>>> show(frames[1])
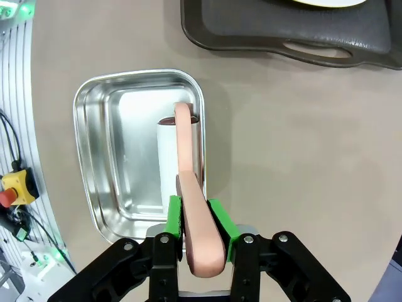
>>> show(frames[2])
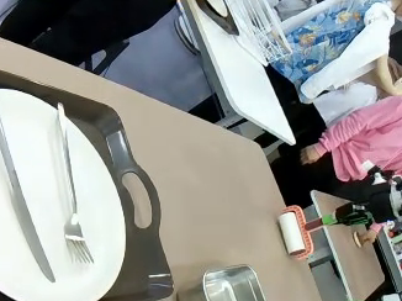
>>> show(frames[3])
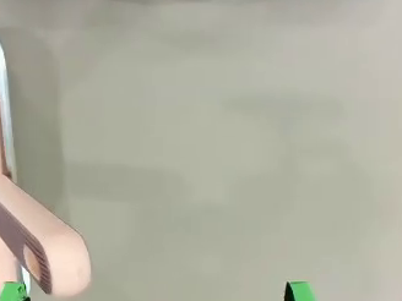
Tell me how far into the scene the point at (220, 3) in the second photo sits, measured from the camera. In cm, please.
163.4 centimeters
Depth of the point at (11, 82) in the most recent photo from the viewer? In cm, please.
26.9 centimeters
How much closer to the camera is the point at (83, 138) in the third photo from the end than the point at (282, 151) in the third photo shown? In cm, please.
12.8 centimeters
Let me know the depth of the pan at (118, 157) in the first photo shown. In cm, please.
26.4 centimeters
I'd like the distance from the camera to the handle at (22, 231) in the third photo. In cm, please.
15.5 centimeters
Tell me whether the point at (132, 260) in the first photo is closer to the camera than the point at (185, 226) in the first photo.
Yes
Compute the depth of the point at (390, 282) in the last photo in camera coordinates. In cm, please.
40.7 centimeters
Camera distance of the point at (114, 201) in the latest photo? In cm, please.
30.6 centimeters
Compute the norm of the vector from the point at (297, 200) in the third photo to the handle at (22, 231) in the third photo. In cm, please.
24.3 centimeters
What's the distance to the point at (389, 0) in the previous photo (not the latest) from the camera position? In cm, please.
192.3 centimeters
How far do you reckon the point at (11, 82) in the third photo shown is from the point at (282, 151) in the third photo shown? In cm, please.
20.1 centimeters
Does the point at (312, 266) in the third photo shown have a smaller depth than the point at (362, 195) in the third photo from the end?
No
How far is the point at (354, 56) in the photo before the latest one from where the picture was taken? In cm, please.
187.9 centimeters
